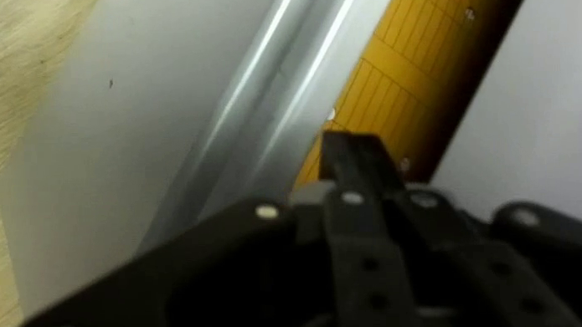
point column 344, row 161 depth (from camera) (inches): 6
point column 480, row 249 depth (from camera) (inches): 4
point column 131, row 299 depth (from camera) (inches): 4
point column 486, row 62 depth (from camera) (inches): 18
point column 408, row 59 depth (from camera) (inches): 16
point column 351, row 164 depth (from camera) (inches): 6
